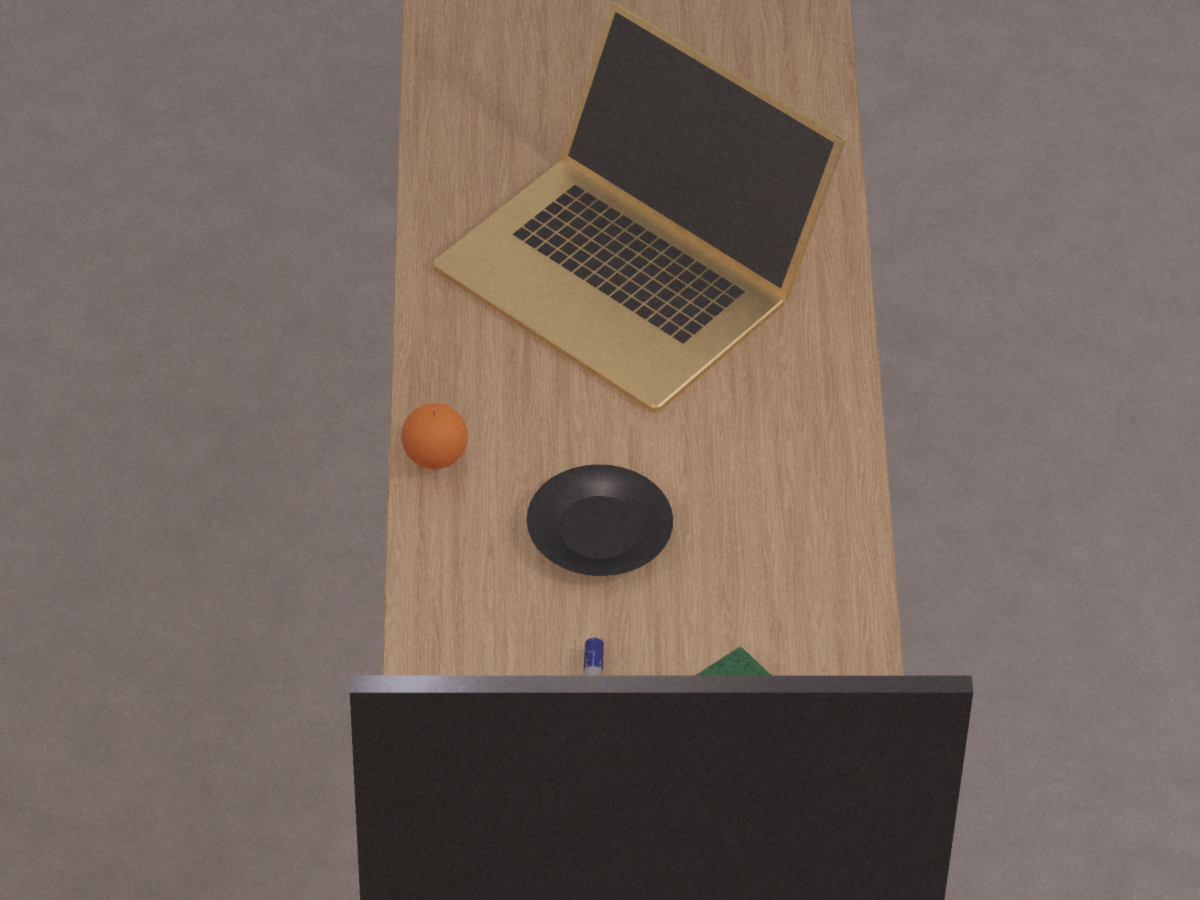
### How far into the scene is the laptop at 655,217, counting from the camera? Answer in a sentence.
Its depth is about 15.5 ft.

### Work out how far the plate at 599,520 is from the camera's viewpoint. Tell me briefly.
Maybe 14.5 ft.

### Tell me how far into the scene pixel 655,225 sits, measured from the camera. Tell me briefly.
Maybe 15.5 ft.

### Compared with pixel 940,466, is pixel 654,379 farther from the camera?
no

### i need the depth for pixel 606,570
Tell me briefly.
Maybe 14.3 ft.

